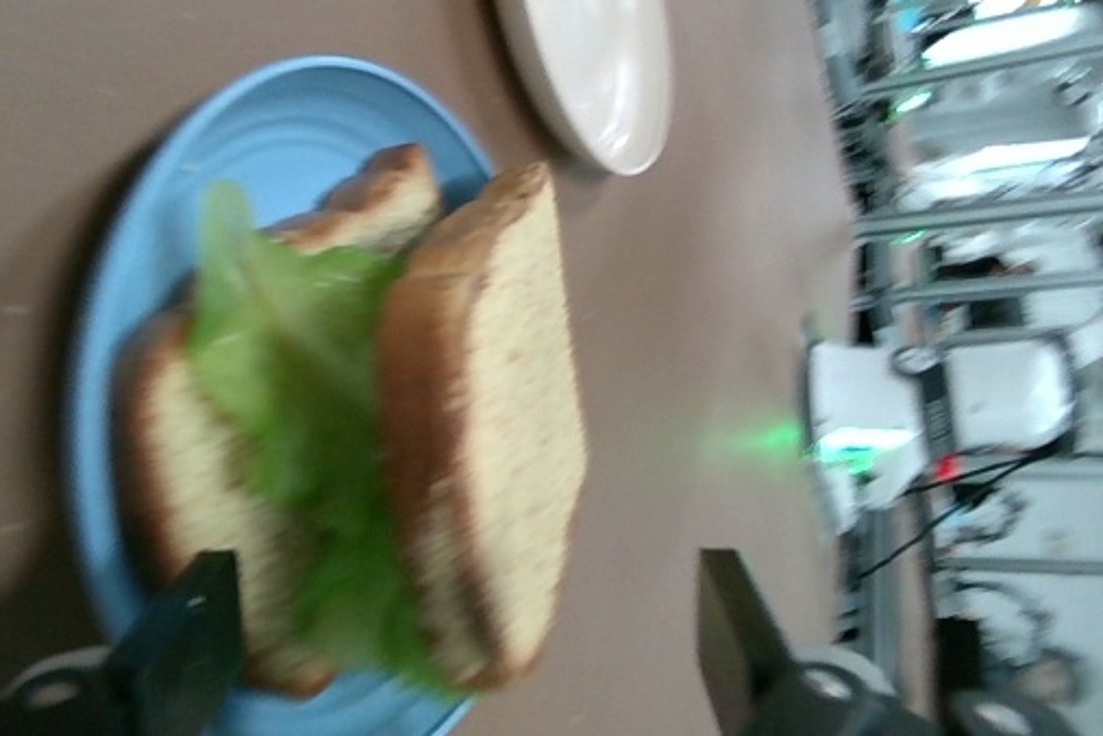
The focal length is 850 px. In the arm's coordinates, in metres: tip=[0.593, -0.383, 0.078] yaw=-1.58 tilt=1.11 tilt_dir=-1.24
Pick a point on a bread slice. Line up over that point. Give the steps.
Bread slice: at (477, 364)
Where the gripper would land: (472, 572)
Gap right in the picture ~ 0.021 m
Gap up in the picture ~ 0.042 m
Picture right, in the arm's axes = (cos(yaw), sin(yaw)) = (cos(-1.58), sin(-1.58)) = (-0.009, -1.000)
Picture up, in the arm's axes = (-sin(yaw), cos(yaw)) = (1.000, -0.009)
Move = gap right * picture right + gap up * picture up = 0.021 * (-0.009, -1.000) + 0.042 * (1.000, -0.009) = (0.042, -0.021) m
Goal = tip + move = (0.593, -0.383) + (0.042, -0.021) = (0.635, -0.404) m
Length of the move = sqrt(0.042**2 + (-0.021)**2) = 0.047 m
Lined up before moving (within 0.02 m)? 0.047 >= 0.02, so no
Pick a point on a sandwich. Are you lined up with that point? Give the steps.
Sandwich: at (351, 416)
Where the gripper would land: (472, 572)
Gap right in the picture ~ 0.019 m (measured parallel to the ground, though from here the point appears left of the landing spot)
Gap up in the picture ~ 0.031 m
Picture right, in the arm's axes = (cos(yaw), sin(yaw)) = (cos(-1.58), sin(-1.58)) = (-0.009, -1.000)
Picture up, in the arm's axes = (-sin(yaw), cos(yaw)) = (1.000, -0.009)
Move = gap right * picture right + gap up * picture up = 0.019 * (-0.009, -1.000) + 0.031 * (1.000, -0.009) = (0.031, -0.019) m
Goal = tip + move = (0.593, -0.383) + (0.031, -0.019) = (0.624, -0.402) m
Length of the move = sqrt(0.031**2 + (-0.019)**2) = 0.036 m
Lined up (within 0.02 m)? 0.036 >= 0.02, so no
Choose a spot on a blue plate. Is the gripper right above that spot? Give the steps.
Blue plate: at (292, 129)
Where the gripper would land: (472, 572)
Gap right in the picture ~ 0.029 m (measured parallel to the ground, though from here the point appears left of the landing spot)
Gap up in the picture ~ 0.116 m
Picture right, in the arm's axes = (cos(yaw), sin(yaw)) = (cos(-1.58), sin(-1.58)) = (-0.009, -1.000)
Picture up, in the arm's axes = (-sin(yaw), cos(yaw)) = (1.000, -0.009)
Move = gap right * picture right + gap up * picture up = 0.029 * (-0.009, -1.000) + 0.116 * (1.000, -0.009) = (0.116, -0.030) m
Goal = tip + move = (0.593, -0.383) + (0.116, -0.030) = (0.709, -0.413) m
Length of the move = sqrt(0.116**2 + (-0.030)**2) = 0.120 m
Lined up (within 0.02 m)? 0.120 >= 0.02, so no
